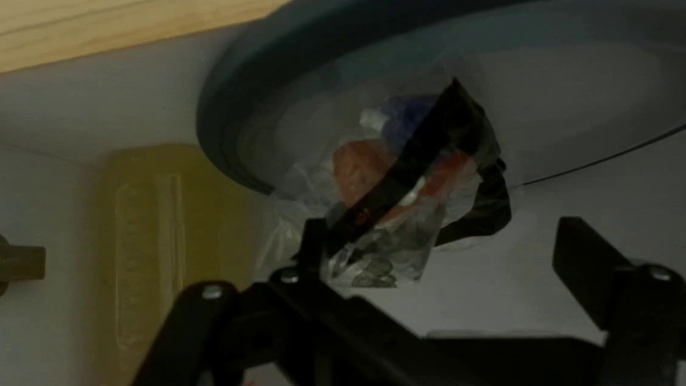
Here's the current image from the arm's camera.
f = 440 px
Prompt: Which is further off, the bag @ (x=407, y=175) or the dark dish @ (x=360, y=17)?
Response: Farther: the bag

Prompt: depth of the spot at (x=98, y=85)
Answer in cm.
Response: Roughly 19.2 cm from the viewpoint.

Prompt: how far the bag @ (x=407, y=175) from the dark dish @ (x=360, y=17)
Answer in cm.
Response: About 7.0 cm.

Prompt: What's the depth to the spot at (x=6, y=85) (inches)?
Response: It's 7.4 in away.

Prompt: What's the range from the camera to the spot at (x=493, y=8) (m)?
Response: Close to 0.128 m.

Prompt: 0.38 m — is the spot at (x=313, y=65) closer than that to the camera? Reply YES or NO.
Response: YES

